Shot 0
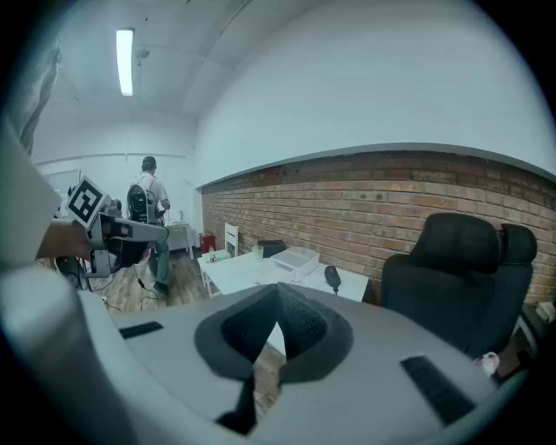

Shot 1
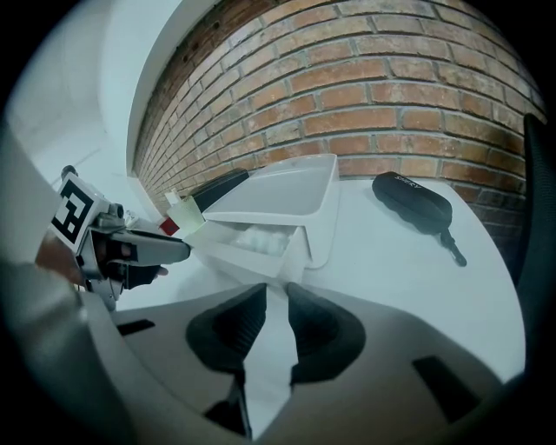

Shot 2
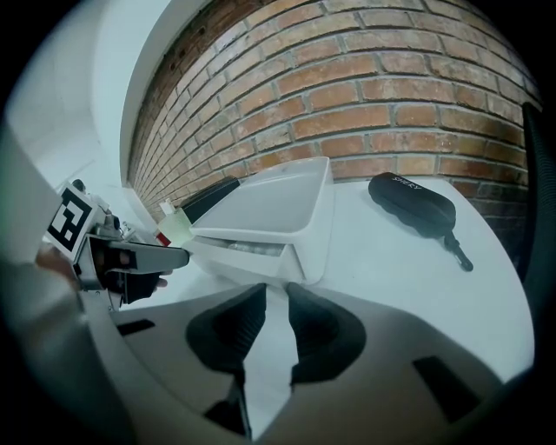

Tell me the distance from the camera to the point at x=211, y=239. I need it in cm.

Depth: 16.3 cm.

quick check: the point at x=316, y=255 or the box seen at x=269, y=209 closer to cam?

The point at x=316, y=255, I think.

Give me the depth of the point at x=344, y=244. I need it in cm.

Looks like 17.2 cm.

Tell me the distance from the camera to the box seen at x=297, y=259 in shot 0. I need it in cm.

70.4 cm.

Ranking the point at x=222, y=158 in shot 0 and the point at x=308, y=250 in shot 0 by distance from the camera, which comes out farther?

I think the point at x=222, y=158 in shot 0.

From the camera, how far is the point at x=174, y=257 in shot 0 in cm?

Around 225.9 cm.

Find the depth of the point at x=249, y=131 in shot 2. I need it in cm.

33.4 cm, roughly.

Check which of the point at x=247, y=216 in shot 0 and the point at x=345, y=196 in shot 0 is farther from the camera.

The point at x=247, y=216 in shot 0 lies farther out.

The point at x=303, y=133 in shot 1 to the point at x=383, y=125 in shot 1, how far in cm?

I'd say 20.0 cm.

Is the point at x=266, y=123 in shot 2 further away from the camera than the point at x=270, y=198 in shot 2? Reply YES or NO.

YES.

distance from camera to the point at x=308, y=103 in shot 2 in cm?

The camera is 23.9 cm from the point at x=308, y=103 in shot 2.

